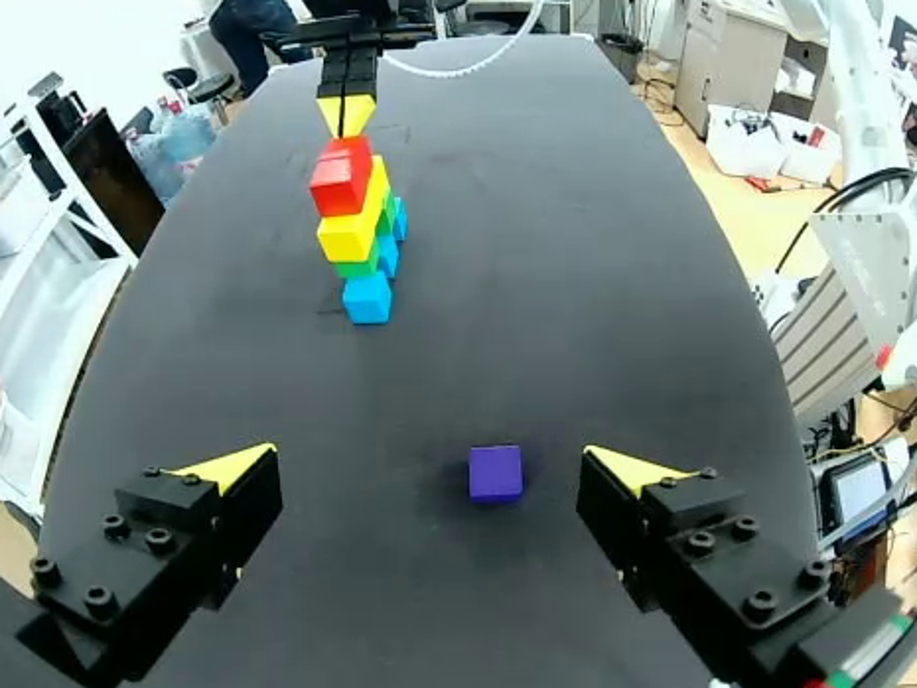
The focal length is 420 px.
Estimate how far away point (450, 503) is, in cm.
24.5
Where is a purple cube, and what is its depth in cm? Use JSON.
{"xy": [493, 464], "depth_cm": 23.0}
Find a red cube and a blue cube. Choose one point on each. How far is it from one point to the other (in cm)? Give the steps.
Red cube: at (340, 178), depth ≈ 26.6 cm
Blue cube: at (365, 296), depth ≈ 31.7 cm
Offset across the image ≈ 8.0 cm
Depth offset = 31.7 - 26.6 = 5.1 cm
Distance = sqrt(offset across the image^2 + depth offset^2) = sqrt(8.0^2 + 5.1^2) = 9.5 cm
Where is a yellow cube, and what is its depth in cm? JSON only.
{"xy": [344, 237], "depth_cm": 28.1}
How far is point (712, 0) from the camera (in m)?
1.16
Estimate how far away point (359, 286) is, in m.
0.32
